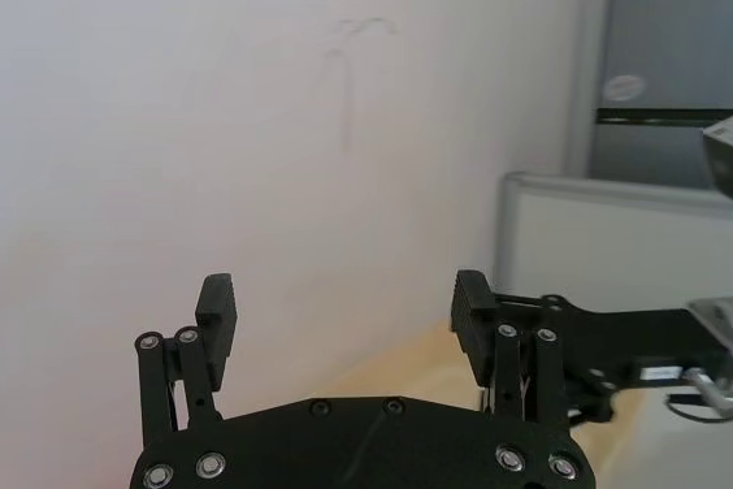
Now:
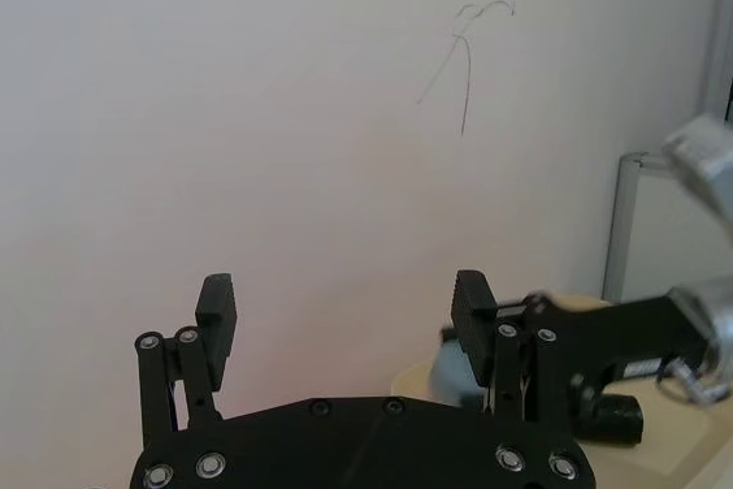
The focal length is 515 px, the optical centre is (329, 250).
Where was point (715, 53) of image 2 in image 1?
[580, 81]
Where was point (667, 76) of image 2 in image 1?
[541, 99]
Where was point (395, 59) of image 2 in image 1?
[272, 71]
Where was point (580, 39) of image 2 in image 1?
[460, 61]
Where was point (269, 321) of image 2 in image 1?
hidden
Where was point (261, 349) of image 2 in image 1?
hidden
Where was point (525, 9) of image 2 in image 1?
[407, 28]
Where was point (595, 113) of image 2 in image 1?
[478, 133]
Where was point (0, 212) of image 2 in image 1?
out of view
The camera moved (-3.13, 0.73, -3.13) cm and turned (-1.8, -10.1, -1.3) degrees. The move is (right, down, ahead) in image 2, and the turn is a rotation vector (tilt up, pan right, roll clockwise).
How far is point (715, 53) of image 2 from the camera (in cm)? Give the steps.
Same point in image 1: (580, 81)
Lens distortion: small
Without the rotation = (580, 81) rotated by (1.8, 10.1, 1.3) degrees = (713, 50)
Parallax in y = 50 - 53 = -3 px, too small to triangulate
Estimated depth ≈ 91.7 cm
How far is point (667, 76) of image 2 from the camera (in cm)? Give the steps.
Same point in image 1: (541, 99)
Lens distortion: small
Without the rotation = (541, 99) rotated by (1.8, 10.1, 1.3) degrees = (664, 72)
Parallax in y = 72 - 76 = -4 px, too small to triangulate
Estimated depth ≈ 85.5 cm
